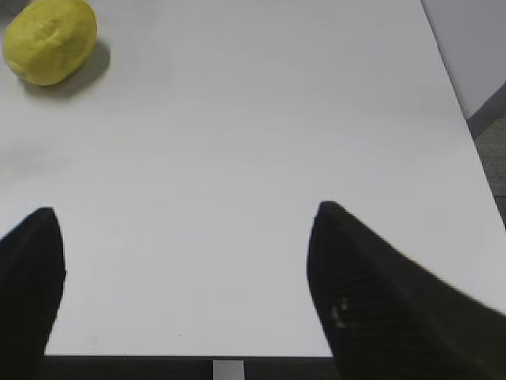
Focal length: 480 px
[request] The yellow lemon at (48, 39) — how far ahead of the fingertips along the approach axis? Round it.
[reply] 0.32 m
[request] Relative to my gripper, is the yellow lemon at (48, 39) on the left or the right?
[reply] left
